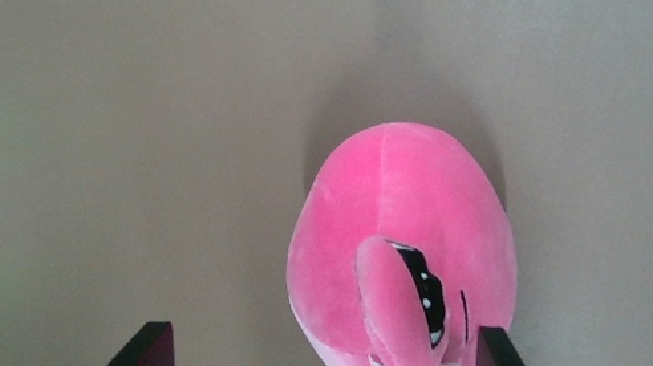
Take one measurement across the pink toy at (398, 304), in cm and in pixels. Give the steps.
Actual size: about 13.7 cm
Opposite edges: (315, 349), (512, 243)
Size in the image = sqrt((512 - 315)^2 + (349 - 243)^2) = 224 px
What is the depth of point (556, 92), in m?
0.356
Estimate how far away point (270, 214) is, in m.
0.431
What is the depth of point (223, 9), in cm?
41.2
